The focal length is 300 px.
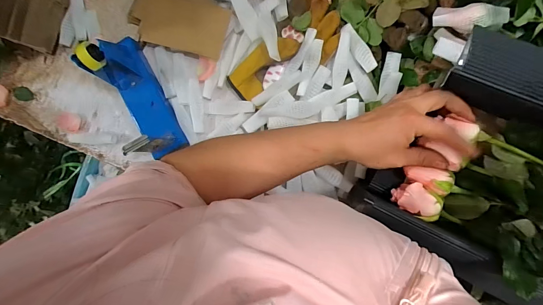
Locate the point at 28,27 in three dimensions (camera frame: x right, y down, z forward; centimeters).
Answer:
(-38.4, -19.8, 48.0)

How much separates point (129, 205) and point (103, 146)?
40.3 centimetres

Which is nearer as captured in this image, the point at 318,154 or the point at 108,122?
the point at 318,154

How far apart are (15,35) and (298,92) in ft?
1.472

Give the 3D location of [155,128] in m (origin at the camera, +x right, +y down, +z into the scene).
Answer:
(-0.194, -0.041, 0.508)

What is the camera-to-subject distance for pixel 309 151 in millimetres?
326

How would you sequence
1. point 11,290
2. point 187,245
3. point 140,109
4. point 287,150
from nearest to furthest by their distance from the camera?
1. point 11,290
2. point 187,245
3. point 287,150
4. point 140,109

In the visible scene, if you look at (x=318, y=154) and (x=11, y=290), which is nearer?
(x=11, y=290)

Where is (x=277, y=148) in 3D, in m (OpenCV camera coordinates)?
(0.006, -0.005, 0.324)

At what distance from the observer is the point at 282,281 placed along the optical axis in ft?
0.577

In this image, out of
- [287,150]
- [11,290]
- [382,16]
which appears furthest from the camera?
[382,16]

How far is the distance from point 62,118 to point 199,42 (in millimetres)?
302

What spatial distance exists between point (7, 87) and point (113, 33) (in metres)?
0.237

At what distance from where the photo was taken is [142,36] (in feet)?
1.721

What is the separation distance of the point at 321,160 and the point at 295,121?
0.495ft

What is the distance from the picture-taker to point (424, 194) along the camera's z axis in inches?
12.89

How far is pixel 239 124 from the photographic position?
1.663ft

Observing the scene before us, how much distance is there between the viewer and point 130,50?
0.508 m

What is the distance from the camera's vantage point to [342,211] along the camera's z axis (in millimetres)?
244

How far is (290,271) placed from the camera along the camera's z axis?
0.182 metres

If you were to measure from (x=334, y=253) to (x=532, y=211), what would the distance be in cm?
25.9

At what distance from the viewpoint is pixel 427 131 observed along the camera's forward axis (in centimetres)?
30.7
